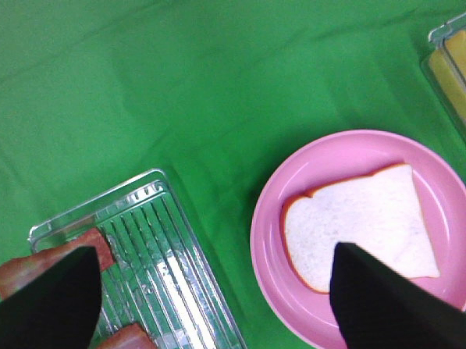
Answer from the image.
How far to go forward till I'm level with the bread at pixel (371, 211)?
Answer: ~0.22 metres
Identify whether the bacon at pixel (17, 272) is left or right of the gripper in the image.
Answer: left
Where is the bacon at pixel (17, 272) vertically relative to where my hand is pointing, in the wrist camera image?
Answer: 0.11 metres down
